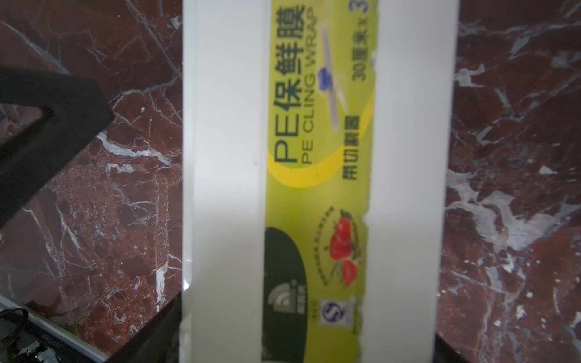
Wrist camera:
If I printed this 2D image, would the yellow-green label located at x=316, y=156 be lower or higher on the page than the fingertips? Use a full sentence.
In the 2D image, the yellow-green label located at x=316, y=156 appears higher than the fingertips.
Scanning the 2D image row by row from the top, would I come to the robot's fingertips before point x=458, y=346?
Yes.
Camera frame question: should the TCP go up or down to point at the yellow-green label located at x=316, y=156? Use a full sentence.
In image space, the end effector points at the yellow-green label located at x=316, y=156 after moving up.
